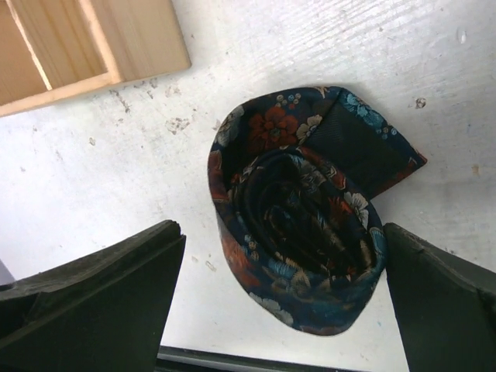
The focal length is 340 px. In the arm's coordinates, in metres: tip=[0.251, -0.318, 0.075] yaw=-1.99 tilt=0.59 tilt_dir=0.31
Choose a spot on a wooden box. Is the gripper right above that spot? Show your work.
Wooden box: pixel (52, 49)
Spot straight below the gripper: (279, 228)
Gap right in the picture ≈ -0.173 m
Gap up in the picture ≈ 0.067 m
Picture right, in the arm's axes = (cos(yaw), sin(yaw)) = (cos(-1.99), sin(-1.99)) = (-0.407, -0.913)
Picture up, in the arm's axes = (-sin(yaw), cos(yaw)) = (0.913, -0.407)
Move = gap right × picture right + gap up × picture up = -0.173 × (-0.407, -0.913) + 0.067 × (0.913, -0.407) = (0.132, 0.131) m
Goal = tip + move = (0.251, -0.318) + (0.132, 0.131) = (0.383, -0.187) m
Length of the move = √(0.132² + 0.131²) = 0.186 m
Lined up (within 0.02 m)? 0.186 ≥ 0.02, so no
